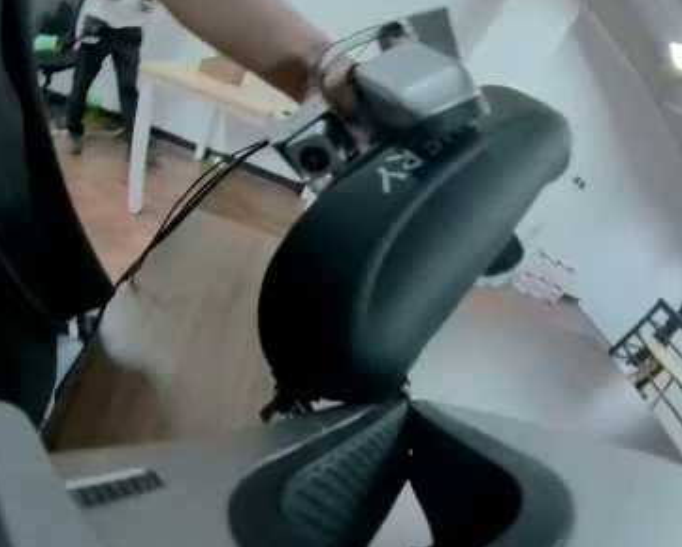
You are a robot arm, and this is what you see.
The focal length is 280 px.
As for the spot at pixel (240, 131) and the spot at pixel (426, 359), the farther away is the spot at pixel (240, 131).
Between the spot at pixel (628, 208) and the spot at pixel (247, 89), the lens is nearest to the spot at pixel (247, 89).
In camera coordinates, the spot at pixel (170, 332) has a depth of 0.3 m.
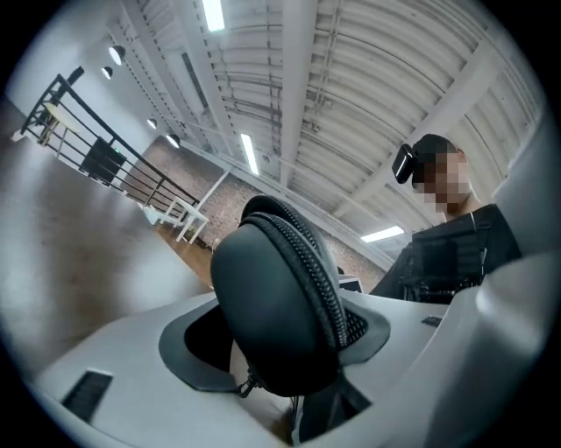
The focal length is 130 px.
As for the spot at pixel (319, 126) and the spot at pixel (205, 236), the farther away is the spot at pixel (205, 236).
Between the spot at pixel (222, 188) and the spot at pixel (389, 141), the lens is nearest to the spot at pixel (389, 141).
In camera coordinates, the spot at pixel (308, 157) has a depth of 2.7 m.
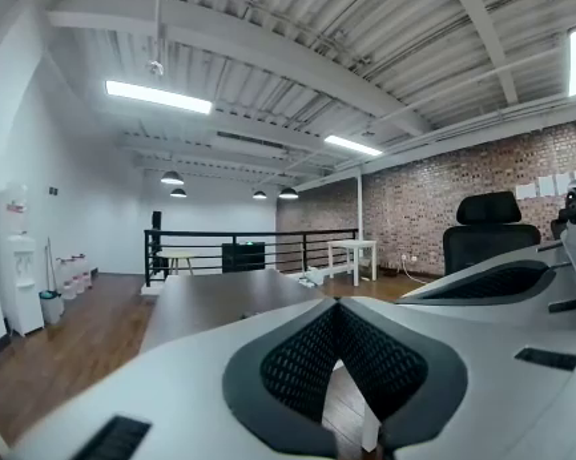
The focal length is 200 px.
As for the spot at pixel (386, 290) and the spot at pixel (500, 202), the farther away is the spot at pixel (386, 290).
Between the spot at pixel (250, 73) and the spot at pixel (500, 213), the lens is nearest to the spot at pixel (500, 213).
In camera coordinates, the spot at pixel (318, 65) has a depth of 1.7 m.
